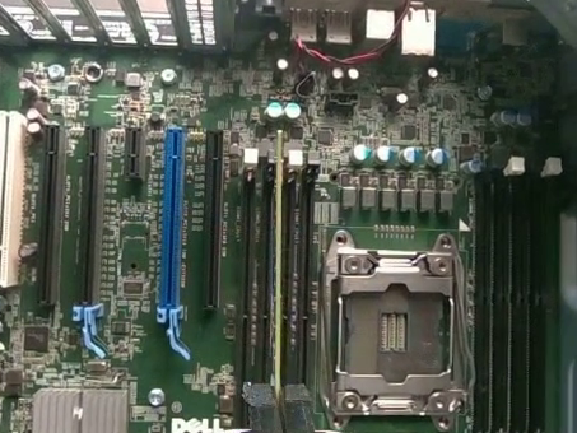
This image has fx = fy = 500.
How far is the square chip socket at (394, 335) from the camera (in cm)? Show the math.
Physical span ~ 8.4 cm
Edge pixels: (392, 414), (398, 251)
Span in the image = sqrt((398 - 392)**2 + (414 - 251)**2) = 163 px
Depth = focal length * physical span / span in the image = 500 * 8.4 / 163 = 25.8 cm
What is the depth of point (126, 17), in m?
0.23
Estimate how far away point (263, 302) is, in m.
0.26
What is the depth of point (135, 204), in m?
0.26
